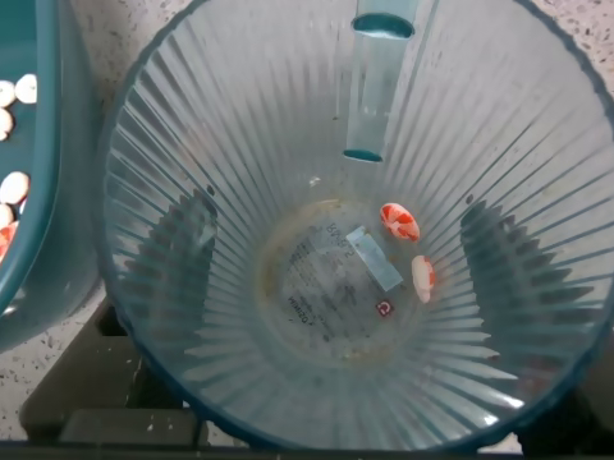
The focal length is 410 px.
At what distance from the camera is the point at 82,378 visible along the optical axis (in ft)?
0.227

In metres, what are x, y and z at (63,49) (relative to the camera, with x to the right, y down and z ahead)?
(-0.077, -0.057, 0.127)

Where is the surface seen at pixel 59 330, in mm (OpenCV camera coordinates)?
(-110, 45, 181)

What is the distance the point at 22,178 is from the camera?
199mm

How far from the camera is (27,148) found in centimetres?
20.7

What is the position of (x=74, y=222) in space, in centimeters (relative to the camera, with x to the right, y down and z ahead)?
(-7.4, -0.2, 12.9)

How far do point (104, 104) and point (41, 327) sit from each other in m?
0.116

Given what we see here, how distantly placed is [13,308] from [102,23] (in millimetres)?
176

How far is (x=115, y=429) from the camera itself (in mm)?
60

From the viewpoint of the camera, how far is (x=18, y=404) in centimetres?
17.5

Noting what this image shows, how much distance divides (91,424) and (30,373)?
0.151m

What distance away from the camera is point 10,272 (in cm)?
10.3

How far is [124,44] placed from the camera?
0.704 feet

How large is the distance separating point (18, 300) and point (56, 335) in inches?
3.19

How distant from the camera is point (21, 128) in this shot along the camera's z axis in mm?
211

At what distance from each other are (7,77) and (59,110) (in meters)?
0.141

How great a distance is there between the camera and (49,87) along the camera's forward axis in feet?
0.389
